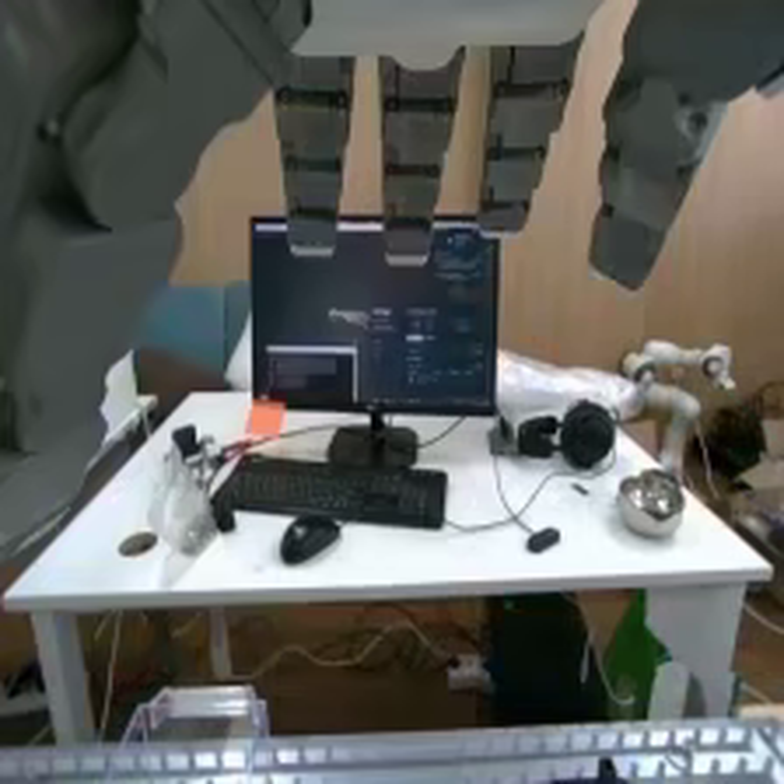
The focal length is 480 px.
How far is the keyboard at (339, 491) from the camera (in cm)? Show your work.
Real size ≈ 42.4 cm
Opposite edges: (230, 483), (443, 500)
Size in pixels = √((443 - 230)² + (500 - 483)²) = 214 px
Distance = focal length × real size / size in pixels = 480 × 42.4 / 214 = 95.1 cm
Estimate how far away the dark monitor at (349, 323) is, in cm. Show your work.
Real size ≈ 53.3 cm
Opposite edges: (253, 323), (495, 323)
Size in pixels = 495 - 253 = 242 px
Distance = focal length × real size / size in pixels = 480 × 53.3 / 242 = 105.7 cm
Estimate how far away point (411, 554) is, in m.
0.800
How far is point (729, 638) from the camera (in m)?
0.824
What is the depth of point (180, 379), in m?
2.146
